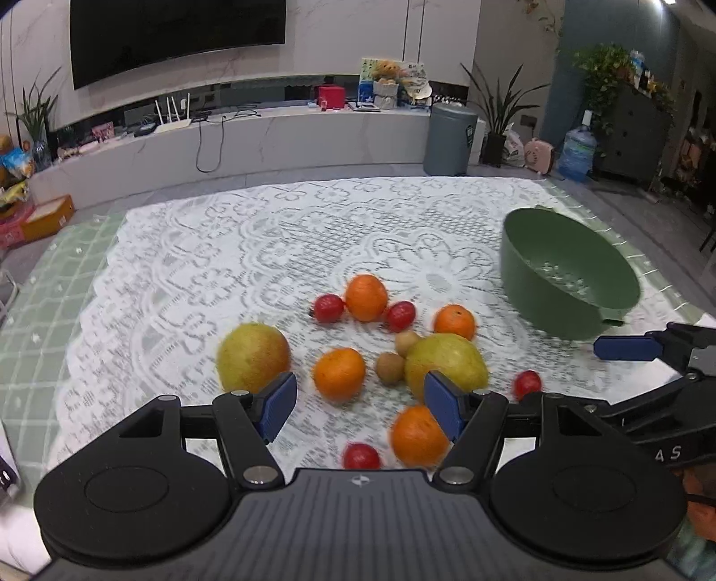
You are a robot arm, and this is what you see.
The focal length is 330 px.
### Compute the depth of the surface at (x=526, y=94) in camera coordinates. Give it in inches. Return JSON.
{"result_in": 74.9}

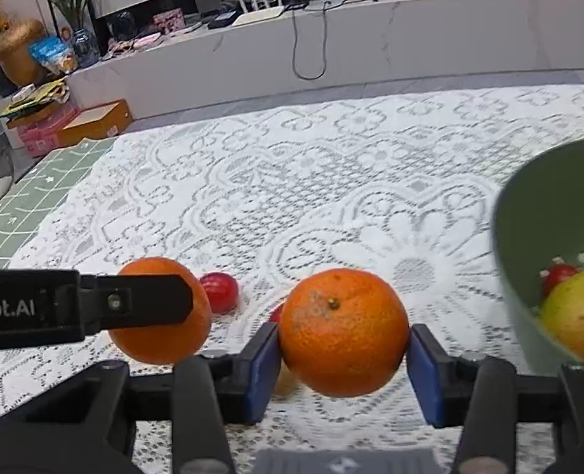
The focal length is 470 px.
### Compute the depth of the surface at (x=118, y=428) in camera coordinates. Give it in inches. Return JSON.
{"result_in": 3.0}

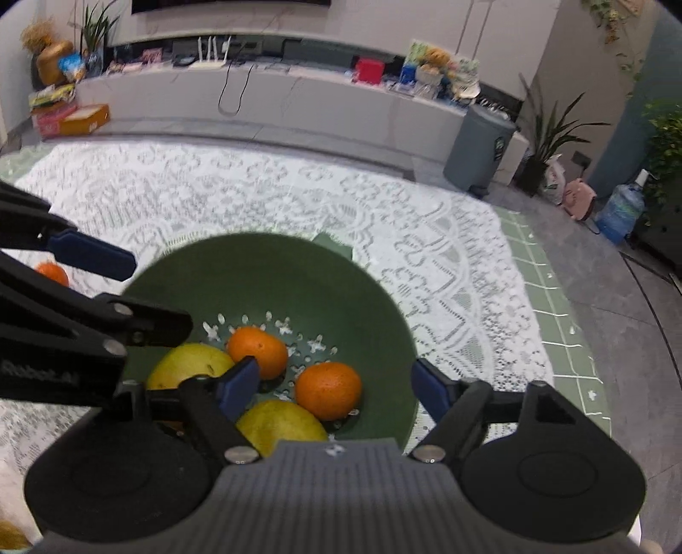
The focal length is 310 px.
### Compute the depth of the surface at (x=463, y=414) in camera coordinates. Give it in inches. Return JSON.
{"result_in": 2.9}

